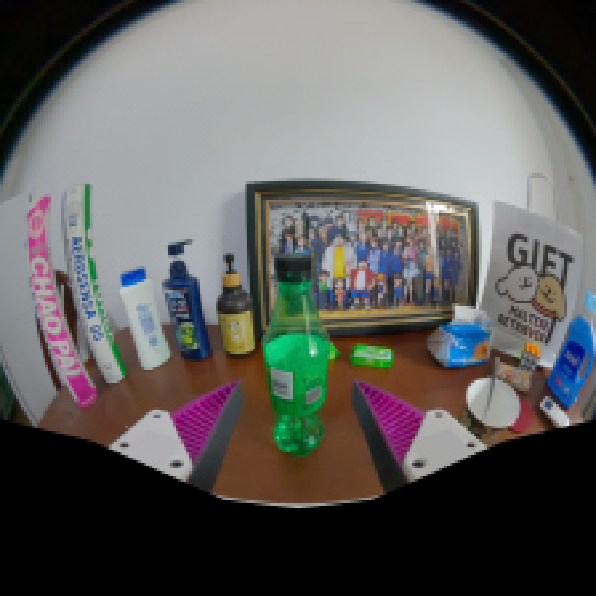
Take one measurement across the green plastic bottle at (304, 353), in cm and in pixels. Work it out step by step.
Actual size ≈ 5.6 cm
Edge pixels: (264, 353), (328, 353)
Size in the image = 328 − 264 = 64 px
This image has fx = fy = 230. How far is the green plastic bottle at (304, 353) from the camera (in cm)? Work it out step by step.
Depth = focal length × actual size ÷ size in the image = 230 × 5.6 ÷ 64 = 20.1 cm
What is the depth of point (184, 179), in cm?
48.7
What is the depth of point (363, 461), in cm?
23.4
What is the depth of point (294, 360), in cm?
18.9
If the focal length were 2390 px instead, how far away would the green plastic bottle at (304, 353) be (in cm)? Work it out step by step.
Depth = focal length × actual size ÷ size in the image = 2390 × 5.6 ÷ 64 = 209.1 cm
